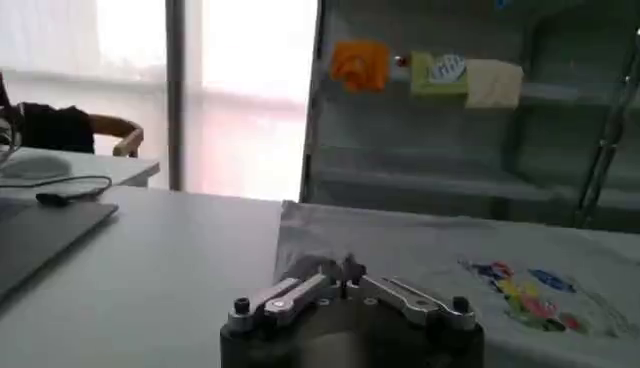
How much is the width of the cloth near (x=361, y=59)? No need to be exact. around 188 mm
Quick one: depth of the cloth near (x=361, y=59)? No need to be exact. around 1050 mm
